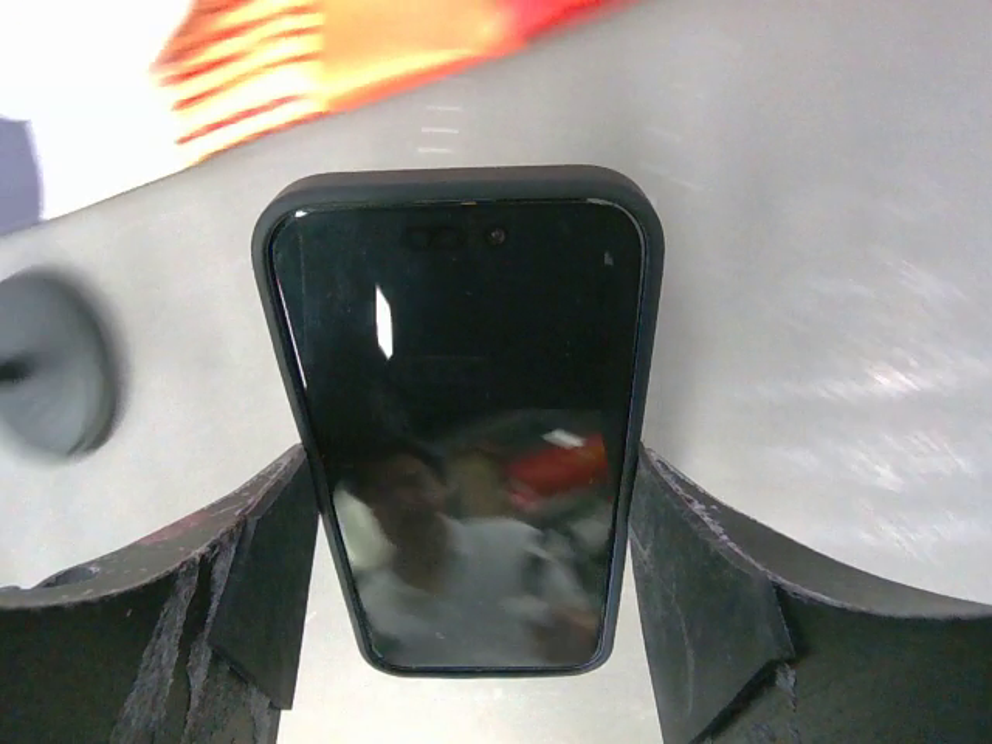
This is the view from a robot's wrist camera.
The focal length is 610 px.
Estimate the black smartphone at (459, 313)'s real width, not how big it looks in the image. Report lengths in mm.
73 millimetres

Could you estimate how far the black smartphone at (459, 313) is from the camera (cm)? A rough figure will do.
12 centimetres

